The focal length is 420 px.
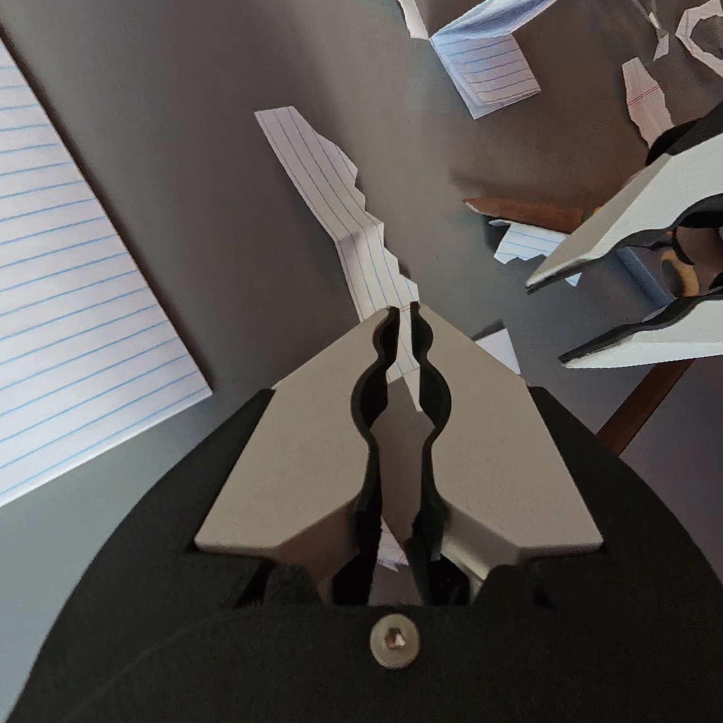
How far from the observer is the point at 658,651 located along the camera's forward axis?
0.05 m

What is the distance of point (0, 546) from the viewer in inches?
5.18

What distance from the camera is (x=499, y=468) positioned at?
7.5 cm

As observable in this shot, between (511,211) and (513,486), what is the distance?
178 millimetres

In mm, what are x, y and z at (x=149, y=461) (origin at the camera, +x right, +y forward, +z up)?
(-66, 147, -31)

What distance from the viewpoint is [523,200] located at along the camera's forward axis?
225 millimetres

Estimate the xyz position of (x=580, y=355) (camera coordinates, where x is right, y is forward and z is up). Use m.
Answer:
(0.083, 0.149, 0.003)

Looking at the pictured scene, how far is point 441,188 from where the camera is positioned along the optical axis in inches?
8.04

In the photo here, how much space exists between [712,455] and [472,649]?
1.031ft

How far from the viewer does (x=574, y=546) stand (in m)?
0.06

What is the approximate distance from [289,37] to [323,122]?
38mm

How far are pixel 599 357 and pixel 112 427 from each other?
166 mm

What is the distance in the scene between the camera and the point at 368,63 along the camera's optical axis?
7.72 inches

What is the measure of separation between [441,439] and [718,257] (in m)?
0.31

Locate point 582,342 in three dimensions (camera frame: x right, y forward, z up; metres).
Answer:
(0.129, 0.229, 0.012)

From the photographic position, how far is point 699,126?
129 millimetres

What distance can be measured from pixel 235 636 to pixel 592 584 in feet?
0.16

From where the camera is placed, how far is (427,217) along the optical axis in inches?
7.83
